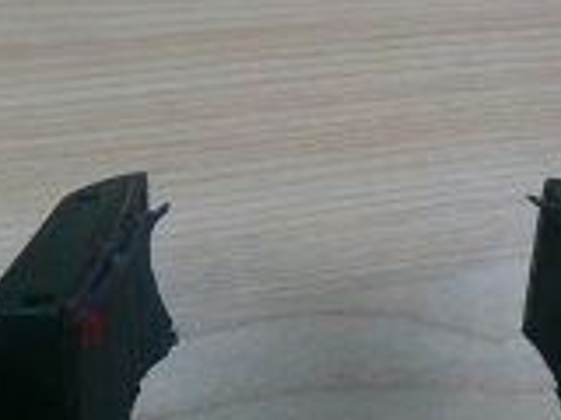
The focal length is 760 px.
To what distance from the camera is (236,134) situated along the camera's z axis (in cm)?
16.2

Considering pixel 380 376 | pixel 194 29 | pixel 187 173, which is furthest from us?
pixel 194 29

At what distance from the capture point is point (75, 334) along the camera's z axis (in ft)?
0.230

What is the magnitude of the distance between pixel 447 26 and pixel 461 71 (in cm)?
1.6

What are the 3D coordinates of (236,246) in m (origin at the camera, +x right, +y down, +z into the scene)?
(-0.008, 0.007, 0.146)

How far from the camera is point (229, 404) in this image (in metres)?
0.128

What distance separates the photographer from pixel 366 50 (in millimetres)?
180

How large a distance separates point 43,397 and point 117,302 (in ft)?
0.044

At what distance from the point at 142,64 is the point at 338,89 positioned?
0.147ft

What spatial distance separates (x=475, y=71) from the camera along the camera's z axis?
179mm

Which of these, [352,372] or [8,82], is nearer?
[352,372]

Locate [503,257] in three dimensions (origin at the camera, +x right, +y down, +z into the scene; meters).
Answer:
(0.044, 0.009, 0.149)

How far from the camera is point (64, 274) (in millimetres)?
75

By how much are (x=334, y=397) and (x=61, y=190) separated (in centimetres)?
6.6

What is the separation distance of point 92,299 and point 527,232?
4.12 inches

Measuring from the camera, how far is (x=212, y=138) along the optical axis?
6.35 inches

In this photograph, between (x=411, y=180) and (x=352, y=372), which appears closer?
(x=352, y=372)

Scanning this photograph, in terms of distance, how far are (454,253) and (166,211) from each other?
57 mm

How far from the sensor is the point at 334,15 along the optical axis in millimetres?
186

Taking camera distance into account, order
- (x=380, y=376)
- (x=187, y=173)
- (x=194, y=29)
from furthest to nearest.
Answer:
(x=194, y=29)
(x=187, y=173)
(x=380, y=376)

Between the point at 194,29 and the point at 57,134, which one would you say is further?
the point at 194,29

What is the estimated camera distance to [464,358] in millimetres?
136

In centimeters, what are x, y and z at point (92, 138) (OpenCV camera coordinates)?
(-3.9, -1.5, 15.9)
